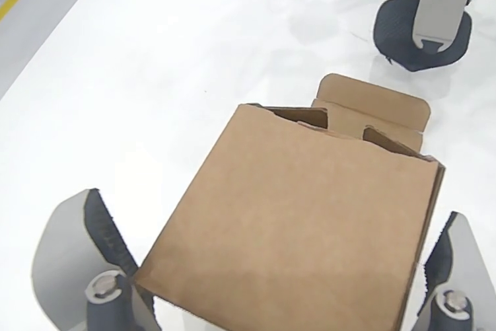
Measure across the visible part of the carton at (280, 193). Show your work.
Physical size ≈ 8.1 cm
Endpoints: (206, 157), (418, 261)
Size in pixels = sqrt((418 - 206)^2 + (261 - 157)^2) = 236 px
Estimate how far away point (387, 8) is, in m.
0.190
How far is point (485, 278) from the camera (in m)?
0.093
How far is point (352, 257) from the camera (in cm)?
9.5
